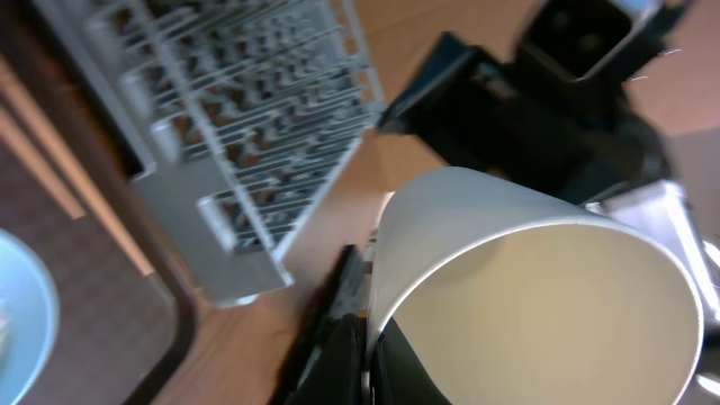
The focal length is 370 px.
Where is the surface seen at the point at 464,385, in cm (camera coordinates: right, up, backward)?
(3.4, -6.1, -12.1)

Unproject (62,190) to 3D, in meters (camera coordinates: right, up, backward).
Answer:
(-0.223, 0.009, -0.268)

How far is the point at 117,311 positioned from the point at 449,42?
1.040 ft

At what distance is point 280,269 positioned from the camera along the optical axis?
33.9 cm

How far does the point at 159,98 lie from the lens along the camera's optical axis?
28.4 centimetres

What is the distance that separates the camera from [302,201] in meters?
0.46

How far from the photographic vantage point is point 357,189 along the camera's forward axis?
0.80 m

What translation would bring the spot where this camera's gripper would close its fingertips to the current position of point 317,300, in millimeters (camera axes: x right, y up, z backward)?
(-70, -120, -479)

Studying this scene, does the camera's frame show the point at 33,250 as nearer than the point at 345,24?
Yes

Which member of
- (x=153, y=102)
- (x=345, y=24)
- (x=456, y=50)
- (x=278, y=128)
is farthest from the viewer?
(x=345, y=24)

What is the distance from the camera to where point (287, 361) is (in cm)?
47.9

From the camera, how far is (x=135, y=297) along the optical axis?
0.30 metres

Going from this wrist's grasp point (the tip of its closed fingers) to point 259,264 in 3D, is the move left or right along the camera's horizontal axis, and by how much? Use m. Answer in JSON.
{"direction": "left", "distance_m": 0.095}

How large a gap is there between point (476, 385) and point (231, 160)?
0.39 metres

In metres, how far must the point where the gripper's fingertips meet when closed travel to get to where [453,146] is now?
0.16

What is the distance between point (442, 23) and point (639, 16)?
71.8 centimetres

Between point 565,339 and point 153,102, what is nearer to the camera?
point 565,339

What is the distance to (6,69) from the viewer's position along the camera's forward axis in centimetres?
24.8

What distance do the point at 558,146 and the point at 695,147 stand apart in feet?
2.98

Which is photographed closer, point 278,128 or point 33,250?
point 33,250

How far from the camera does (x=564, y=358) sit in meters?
0.11

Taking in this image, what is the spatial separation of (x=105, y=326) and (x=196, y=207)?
114 mm

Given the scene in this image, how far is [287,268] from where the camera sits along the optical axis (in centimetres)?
51.6

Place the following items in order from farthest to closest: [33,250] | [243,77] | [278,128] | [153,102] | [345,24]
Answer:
[345,24], [278,128], [243,77], [153,102], [33,250]

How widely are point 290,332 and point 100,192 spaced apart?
299 mm

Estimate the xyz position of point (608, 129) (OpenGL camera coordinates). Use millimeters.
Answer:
(127, 38, -189)

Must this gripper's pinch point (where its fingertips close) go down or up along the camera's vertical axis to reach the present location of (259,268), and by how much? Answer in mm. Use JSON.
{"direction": "down", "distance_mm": 27}
